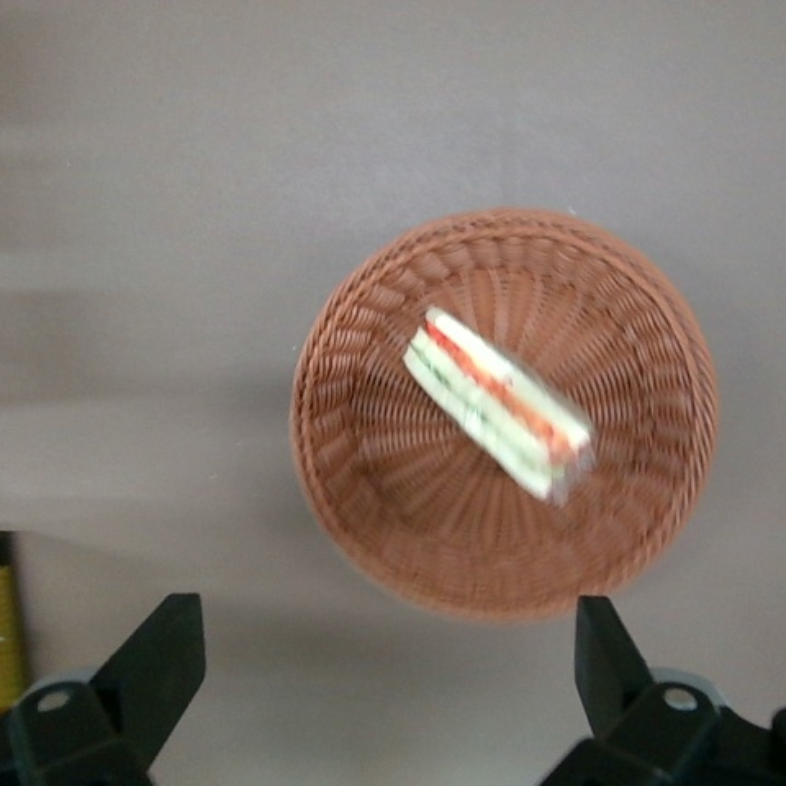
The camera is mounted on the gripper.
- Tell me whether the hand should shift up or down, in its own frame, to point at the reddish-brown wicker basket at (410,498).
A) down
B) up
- A)
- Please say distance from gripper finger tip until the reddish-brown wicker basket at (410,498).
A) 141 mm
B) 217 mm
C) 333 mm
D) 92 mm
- C)
